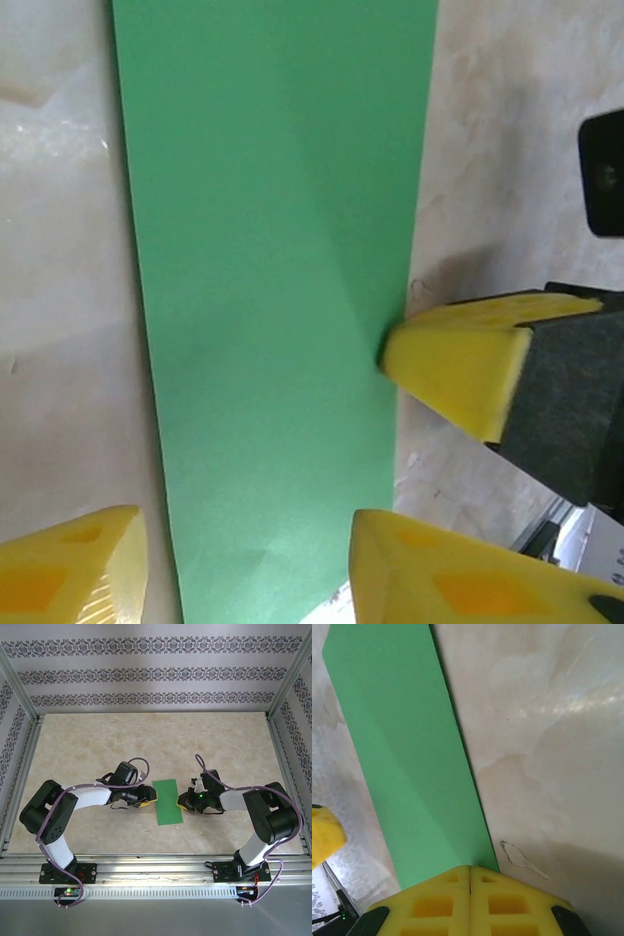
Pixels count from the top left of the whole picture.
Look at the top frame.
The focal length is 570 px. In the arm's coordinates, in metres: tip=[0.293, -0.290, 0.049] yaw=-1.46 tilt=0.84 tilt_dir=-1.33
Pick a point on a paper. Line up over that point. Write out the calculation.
Paper: at (267, 266)
Going straight down, the gripper lands at: (128, 459)
Offset right in the image ≈ 0.039 m
Offset up in the image ≈ 0.033 m
Image right, in the arm's axes = (cos(yaw), sin(yaw)) = (cos(-1.46), sin(-1.46)) = (0.111, -0.994)
Image up, in the arm's axes = (-sin(yaw), cos(yaw)) = (0.994, 0.111)
Move = offset right × image right + offset up × image up = 0.039 × (0.111, -0.994) + 0.033 × (0.994, 0.111) = (0.037, -0.035) m
New position = tip + move = (0.293, -0.290) + (0.037, -0.035) = (0.330, -0.325) m
Length of the move = √(0.037² + (-0.035)²) = 0.051 m
Already lined up (within 0.02 m)? 0.051 ≥ 0.02, so no
